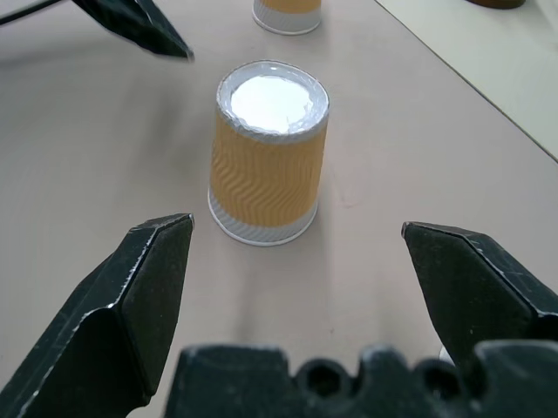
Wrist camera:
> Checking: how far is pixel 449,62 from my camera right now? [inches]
12.4in
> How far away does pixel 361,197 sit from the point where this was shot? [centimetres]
22.0cm
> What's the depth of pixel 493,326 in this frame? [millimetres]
66mm
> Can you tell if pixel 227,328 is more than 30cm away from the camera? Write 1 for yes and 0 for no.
0
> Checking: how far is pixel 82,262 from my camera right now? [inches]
7.1in
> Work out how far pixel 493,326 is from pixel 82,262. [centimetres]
18.4cm
